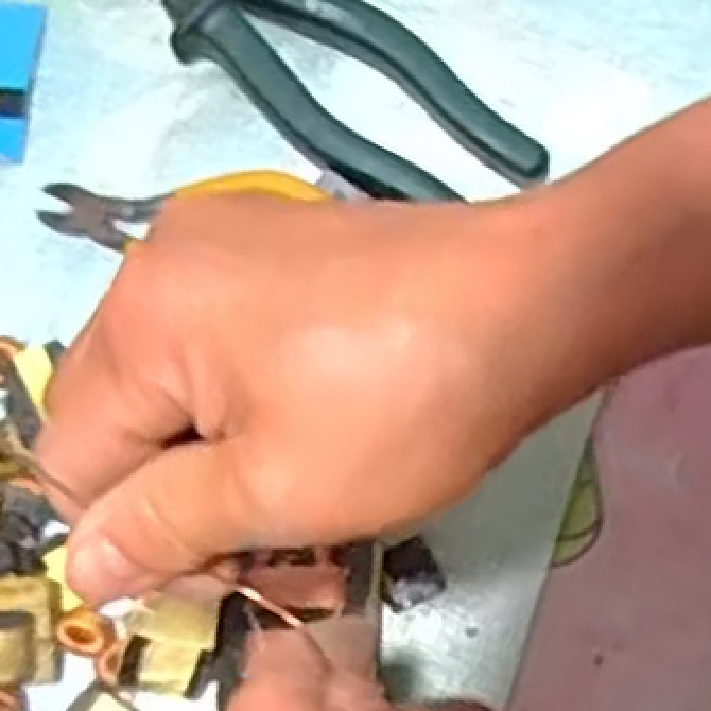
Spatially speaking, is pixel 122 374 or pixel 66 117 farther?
pixel 66 117

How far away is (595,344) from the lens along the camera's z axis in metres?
0.253

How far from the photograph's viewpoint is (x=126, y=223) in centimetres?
47.8

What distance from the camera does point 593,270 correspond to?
249 millimetres

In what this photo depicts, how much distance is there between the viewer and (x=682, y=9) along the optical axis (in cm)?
47.8

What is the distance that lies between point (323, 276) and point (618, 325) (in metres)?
0.055

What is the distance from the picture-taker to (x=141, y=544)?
0.277 meters

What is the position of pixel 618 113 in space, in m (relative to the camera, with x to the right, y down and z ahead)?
(0.089, -0.082, 0.465)

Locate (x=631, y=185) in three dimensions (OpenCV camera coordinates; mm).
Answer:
(51, -32, 256)

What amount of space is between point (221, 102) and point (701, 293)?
0.274 meters

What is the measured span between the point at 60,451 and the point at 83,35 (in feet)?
0.849

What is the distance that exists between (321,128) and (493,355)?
23.5 cm

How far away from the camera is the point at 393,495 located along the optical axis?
0.835 feet

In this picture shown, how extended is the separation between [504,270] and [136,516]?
8.8 centimetres

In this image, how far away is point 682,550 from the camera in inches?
17.84

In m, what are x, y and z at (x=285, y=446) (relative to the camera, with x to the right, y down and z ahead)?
(-0.012, 0.016, 0.251)

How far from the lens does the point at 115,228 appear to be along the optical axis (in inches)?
18.87

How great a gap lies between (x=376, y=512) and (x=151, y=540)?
50mm

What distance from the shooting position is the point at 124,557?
0.916 feet
